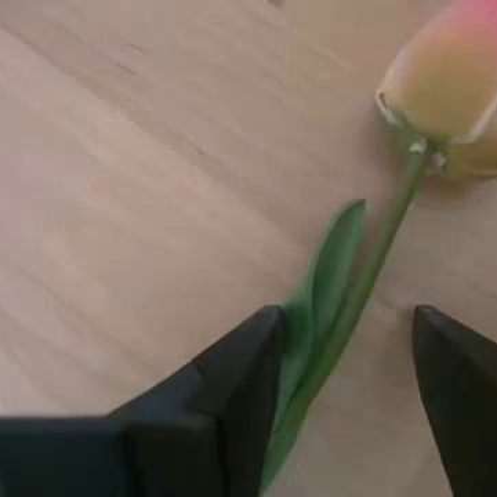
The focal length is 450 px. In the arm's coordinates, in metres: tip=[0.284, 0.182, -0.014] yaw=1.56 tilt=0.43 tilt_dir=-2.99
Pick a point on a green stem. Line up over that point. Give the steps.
Green stem: pixel (322, 366)
Where the gripper would land: (348, 321)
Offset right in the image ≈ -0.007 m
Offset up in the image ≈ -0.010 m
Image right, in the arm's axes = (cos(yaw), sin(yaw)) = (cos(1.56), sin(1.56)) = (0.011, 1.000)
Image up, in the arm's axes = (-sin(yaw), cos(yaw)) = (-1.000, 0.011)
Move = offset right × image right + offset up × image up = -0.007 × (0.011, 1.000) + (-0.010) × (-1.000, 0.011) = (0.010, -0.007) m
Goal = tip + move = (0.284, 0.182) + (0.010, -0.007) = (0.294, 0.175) m
Distance to move = √(0.010² + (-0.007)²) = 0.012 m
Lined up to begin with (within 0.02 m)? 0.012 < 0.02, so yes
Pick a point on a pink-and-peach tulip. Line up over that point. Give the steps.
Pink-and-peach tulip: pixel (483, 75)
Where the gripper would land: (348, 321)
Offset right in the image ≈ 0.023 m
Offset up in the image ≈ 0.047 m
Image right, in the arm's axes = (cos(yaw), sin(yaw)) = (cos(1.56), sin(1.56)) = (0.011, 1.000)
Image up, in the arm's axes = (-sin(yaw), cos(yaw)) = (-1.000, 0.011)
Move = offset right × image right + offset up × image up = 0.023 × (0.011, 1.000) + 0.047 × (-1.000, 0.011) = (-0.047, 0.024) m
Goal = tip + move = (0.284, 0.182) + (-0.047, 0.024) = (0.237, 0.206) m
Distance to move = √((-0.047)² + 0.024²) = 0.053 m
Lined up to begin with (within 0.02 m)? 0.053 ≥ 0.02, so no
